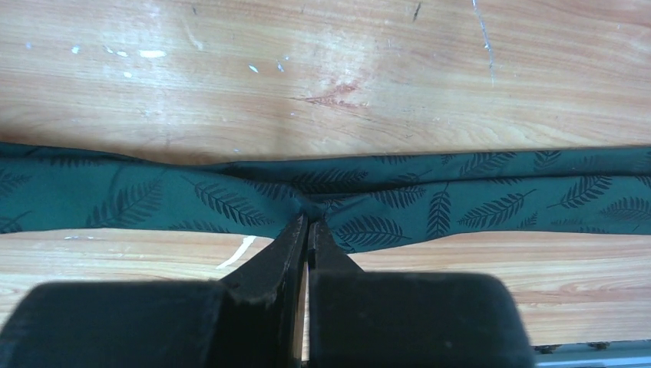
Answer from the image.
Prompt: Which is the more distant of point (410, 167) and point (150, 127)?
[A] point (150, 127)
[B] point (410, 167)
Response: B

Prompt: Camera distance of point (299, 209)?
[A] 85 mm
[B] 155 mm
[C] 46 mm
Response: B

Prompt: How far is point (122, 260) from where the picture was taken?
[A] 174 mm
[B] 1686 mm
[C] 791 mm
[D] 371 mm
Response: A

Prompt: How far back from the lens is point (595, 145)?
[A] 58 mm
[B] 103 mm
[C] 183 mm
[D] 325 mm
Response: C

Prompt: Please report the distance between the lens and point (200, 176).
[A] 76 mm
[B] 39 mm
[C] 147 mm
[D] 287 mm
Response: C

